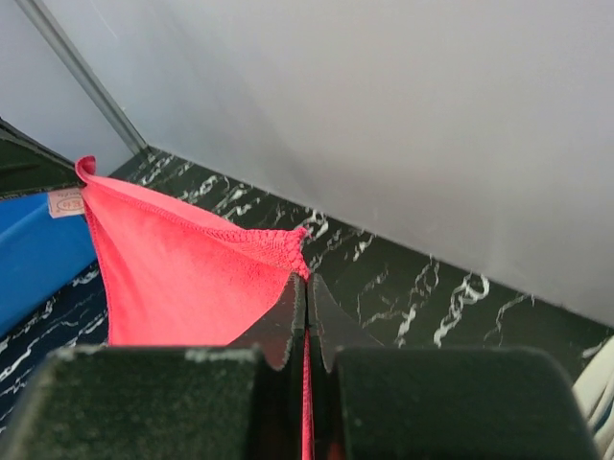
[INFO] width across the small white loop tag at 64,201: 3.1 cm
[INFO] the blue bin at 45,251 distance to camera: 51.7 cm
